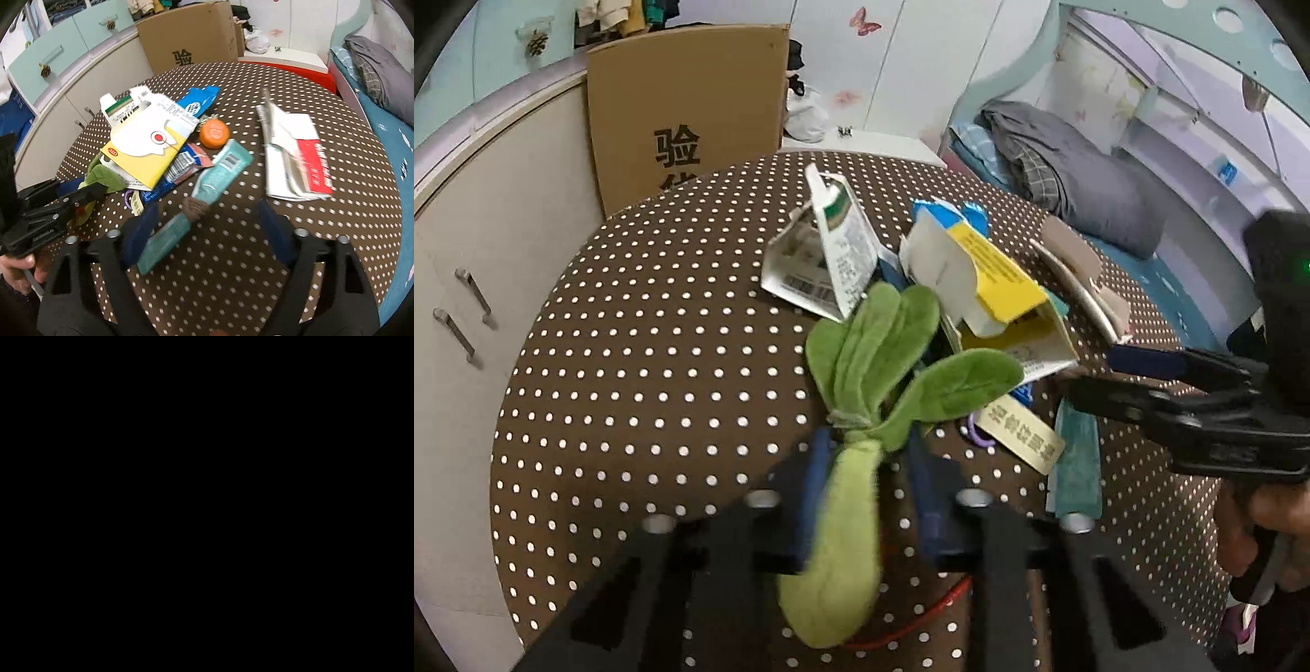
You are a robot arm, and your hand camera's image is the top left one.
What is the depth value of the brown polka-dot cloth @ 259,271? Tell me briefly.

Roughly 9.9 centimeters from the viewpoint.

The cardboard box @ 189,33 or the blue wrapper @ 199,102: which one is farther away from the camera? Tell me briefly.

The cardboard box.

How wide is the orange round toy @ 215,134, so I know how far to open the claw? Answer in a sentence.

I'd estimate 3.1 centimeters.

